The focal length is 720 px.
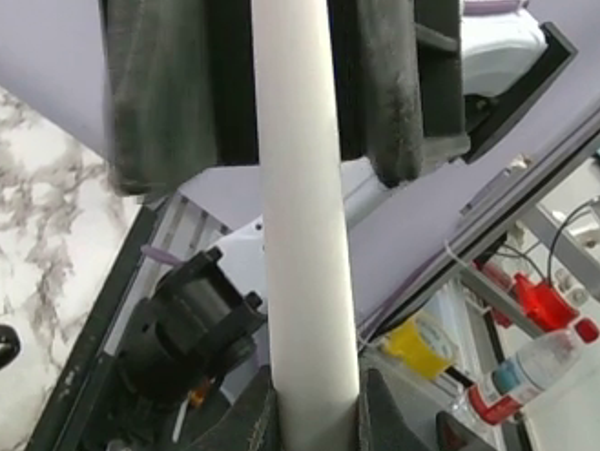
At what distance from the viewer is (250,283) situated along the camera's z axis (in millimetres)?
543

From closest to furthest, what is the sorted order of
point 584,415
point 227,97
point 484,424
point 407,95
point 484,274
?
point 407,95 < point 227,97 < point 484,424 < point 484,274 < point 584,415

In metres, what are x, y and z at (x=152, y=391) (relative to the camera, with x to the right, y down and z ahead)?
(-0.124, 0.140, 0.602)

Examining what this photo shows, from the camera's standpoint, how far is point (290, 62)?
0.439ft

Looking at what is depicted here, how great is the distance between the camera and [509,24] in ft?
1.496

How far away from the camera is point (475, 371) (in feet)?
3.642

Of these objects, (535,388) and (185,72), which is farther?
(535,388)

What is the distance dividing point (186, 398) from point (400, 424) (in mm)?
566

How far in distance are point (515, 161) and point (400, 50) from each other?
0.751m

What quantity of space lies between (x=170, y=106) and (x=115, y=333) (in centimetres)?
56.7

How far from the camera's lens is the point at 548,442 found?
9.163ft

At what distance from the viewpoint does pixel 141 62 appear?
0.108m

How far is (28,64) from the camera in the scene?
0.821 metres

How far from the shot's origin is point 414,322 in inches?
39.06

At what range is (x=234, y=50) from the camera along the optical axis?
0.172 meters

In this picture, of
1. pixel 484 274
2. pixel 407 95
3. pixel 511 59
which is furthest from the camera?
pixel 484 274

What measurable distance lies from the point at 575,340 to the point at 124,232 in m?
0.564

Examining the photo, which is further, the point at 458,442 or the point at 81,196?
the point at 458,442

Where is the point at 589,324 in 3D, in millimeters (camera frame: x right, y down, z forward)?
(366, 123, 870)

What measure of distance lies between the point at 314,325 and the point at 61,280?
1.885 feet

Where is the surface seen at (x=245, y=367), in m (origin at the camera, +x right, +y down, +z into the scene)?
(-0.056, 0.148, 0.739)

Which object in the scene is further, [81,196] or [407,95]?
[81,196]

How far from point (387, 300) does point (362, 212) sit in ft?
1.238
